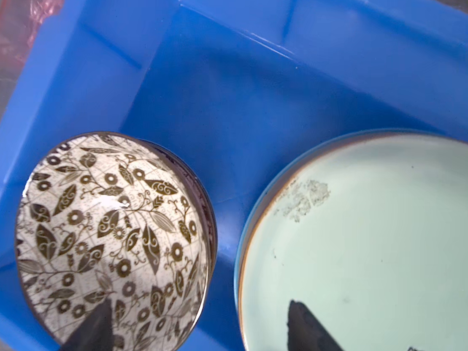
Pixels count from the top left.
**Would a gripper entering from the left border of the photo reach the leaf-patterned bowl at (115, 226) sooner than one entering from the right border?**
yes

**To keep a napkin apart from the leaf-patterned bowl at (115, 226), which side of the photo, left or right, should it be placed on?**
right

